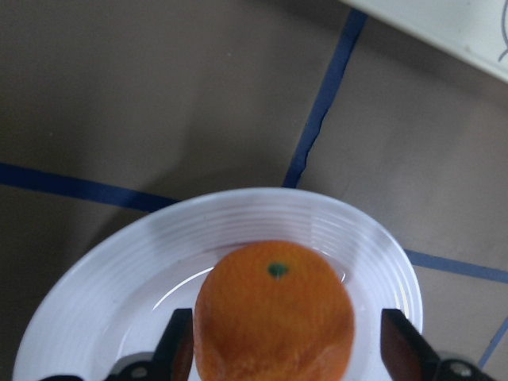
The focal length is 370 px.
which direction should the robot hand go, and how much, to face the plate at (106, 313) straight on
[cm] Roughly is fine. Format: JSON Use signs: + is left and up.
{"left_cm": 8, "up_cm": 0}
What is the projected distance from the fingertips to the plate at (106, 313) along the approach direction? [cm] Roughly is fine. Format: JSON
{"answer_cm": 1}
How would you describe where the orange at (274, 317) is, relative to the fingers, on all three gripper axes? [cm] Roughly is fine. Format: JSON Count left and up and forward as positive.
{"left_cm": 1, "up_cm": 1, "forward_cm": -1}
